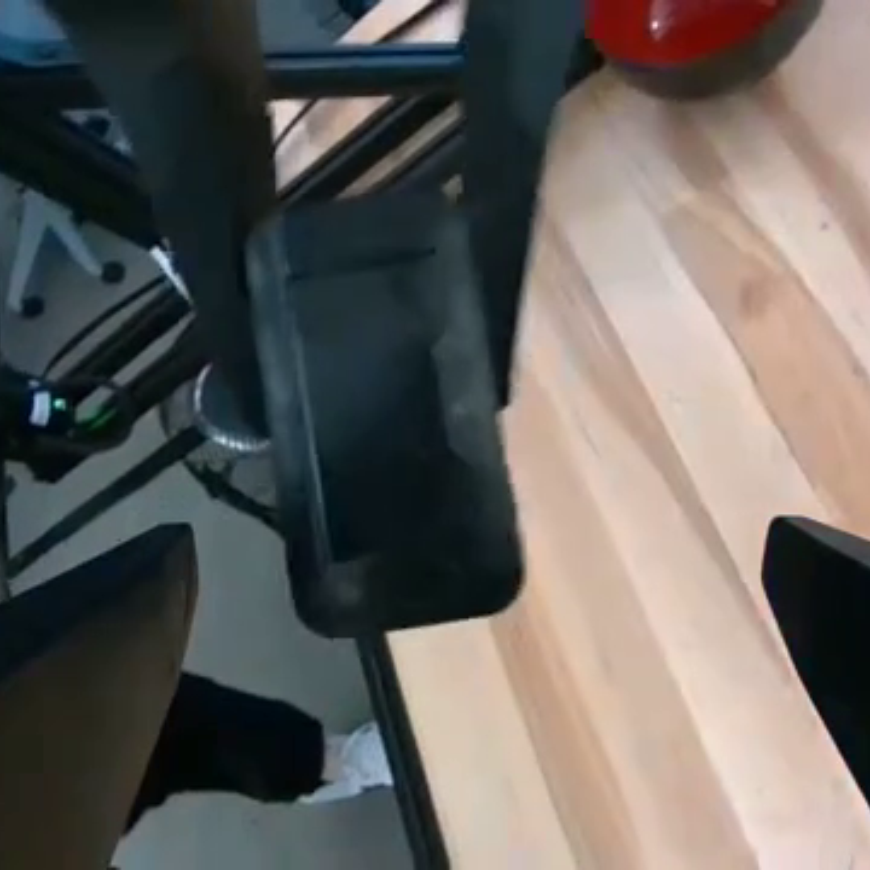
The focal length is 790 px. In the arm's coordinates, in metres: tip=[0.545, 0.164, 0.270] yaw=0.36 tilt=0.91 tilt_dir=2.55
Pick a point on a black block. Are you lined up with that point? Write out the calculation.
Black block: pixel (380, 414)
Spot straight below the gripper: (502, 565)
Error right in the image ≈ -0.004 m
Error up in the image ≈ 0.017 m
Image right, in the arm's axes = (cos(yaw), sin(yaw)) = (cos(0.36), sin(0.36)) = (0.936, 0.352)
Image up, in the arm's axes = (-sin(yaw), cos(yaw)) = (-0.352, 0.936)
Move = error right × image right + error up × image up = -0.004 × (0.936, 0.352) + 0.017 × (-0.352, 0.936) = (-0.010, 0.015) m
Goal = tip + move = (0.545, 0.164) + (-0.010, 0.015) = (0.535, 0.179) m
Distance to move = √((-0.010)² + 0.015²) = 0.018 m
Lined up (within 0.02 m)? 0.018 < 0.02, so yes
